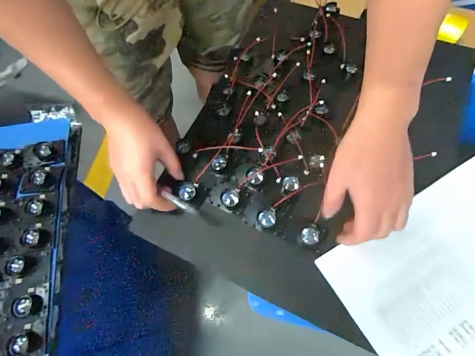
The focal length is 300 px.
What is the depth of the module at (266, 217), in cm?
38.5
